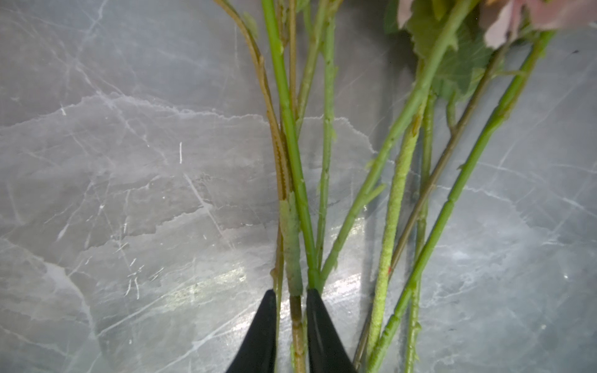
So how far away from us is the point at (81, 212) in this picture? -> 5.0 in
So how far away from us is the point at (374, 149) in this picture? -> 5.0 in
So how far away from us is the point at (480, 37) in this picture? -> 3.1 in
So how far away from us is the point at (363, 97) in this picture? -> 4.9 in
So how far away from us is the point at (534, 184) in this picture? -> 5.2 in
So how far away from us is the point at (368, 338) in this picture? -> 5.2 in
